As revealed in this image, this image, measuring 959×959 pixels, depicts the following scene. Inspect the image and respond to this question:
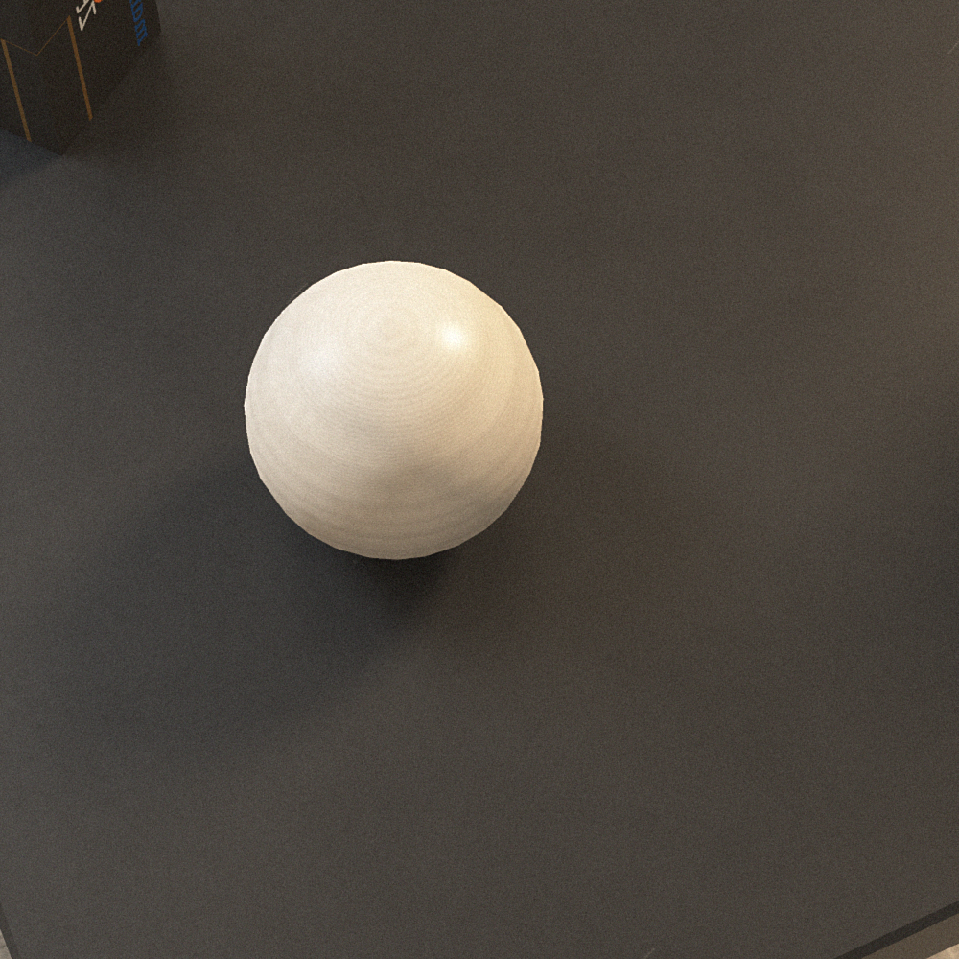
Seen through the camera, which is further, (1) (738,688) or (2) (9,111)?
(2) (9,111)

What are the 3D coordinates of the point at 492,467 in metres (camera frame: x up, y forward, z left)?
(0.003, 0.512, -0.003)

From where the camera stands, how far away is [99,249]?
59.7cm

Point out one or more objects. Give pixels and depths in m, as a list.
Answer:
- ball (393,409): 0.500 m

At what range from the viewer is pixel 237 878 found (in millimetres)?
513

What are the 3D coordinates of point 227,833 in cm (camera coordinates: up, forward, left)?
(-7.7, 51.9, 5.5)

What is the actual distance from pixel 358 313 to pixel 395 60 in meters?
0.141

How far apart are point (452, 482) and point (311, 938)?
0.101 metres

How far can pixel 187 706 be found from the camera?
534mm

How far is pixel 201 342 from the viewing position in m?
0.583

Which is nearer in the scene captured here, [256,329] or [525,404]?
[525,404]

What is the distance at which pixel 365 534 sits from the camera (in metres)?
0.515

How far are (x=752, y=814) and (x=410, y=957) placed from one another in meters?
0.081

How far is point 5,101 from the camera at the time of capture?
0.602m

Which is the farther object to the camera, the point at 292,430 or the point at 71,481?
the point at 71,481

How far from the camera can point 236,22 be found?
63.4 centimetres

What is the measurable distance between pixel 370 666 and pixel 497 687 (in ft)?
0.096

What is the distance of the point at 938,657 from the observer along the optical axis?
1.771 ft
